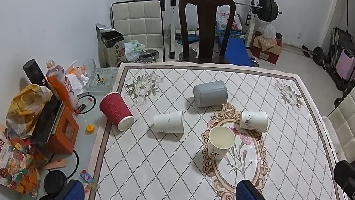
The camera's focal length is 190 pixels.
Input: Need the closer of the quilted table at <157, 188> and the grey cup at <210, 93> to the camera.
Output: quilted table
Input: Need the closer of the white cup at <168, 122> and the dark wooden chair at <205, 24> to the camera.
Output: white cup
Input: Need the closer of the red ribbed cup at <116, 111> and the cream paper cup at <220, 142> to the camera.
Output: cream paper cup
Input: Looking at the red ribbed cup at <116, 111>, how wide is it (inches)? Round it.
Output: 3
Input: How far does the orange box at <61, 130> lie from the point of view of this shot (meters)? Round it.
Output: 0.50
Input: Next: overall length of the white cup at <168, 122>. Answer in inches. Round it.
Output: 3
